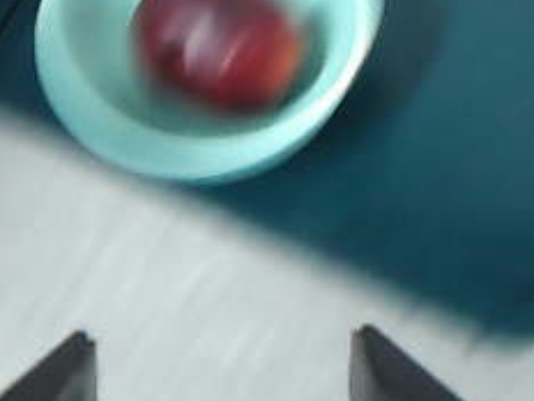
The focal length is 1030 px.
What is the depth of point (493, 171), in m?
0.384
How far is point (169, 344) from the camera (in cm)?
38.5
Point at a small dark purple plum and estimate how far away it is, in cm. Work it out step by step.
Pixel: (217, 38)
Edge pixels: (139, 9), (296, 75)
Apparent size = √((296 − 139)² + (75 − 9)²) = 170 px
True size ≈ 6.3 cm
Distance = focal length × true size ÷ apparent size = 1030 × 6.3 ÷ 170 = 38.2 cm
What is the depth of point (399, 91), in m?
0.403
